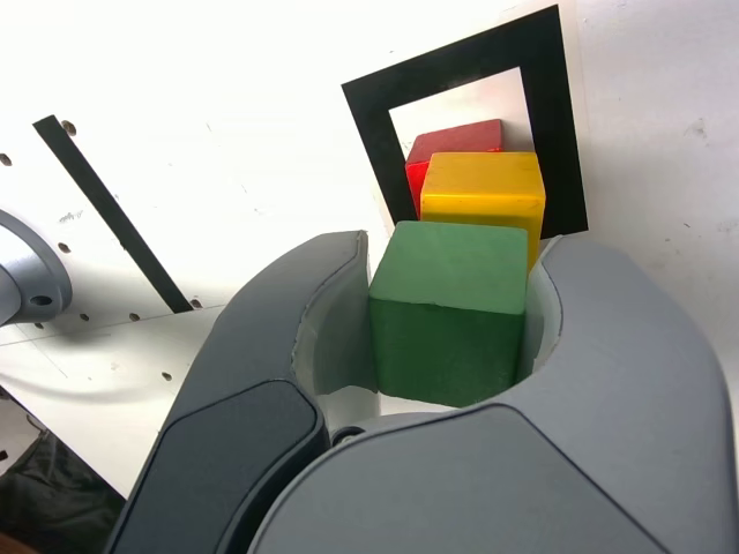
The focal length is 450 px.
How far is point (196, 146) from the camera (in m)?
0.252
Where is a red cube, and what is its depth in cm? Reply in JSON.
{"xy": [476, 137], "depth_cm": 19.7}
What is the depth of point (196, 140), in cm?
25.0
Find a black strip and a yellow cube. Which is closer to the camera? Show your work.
Black strip: at (50, 129), depth ≈ 26.7 cm
Yellow cube: at (470, 187), depth ≈ 15.2 cm
Comparison: 15.2 < 26.7
Closer: yellow cube
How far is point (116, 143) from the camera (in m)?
0.263
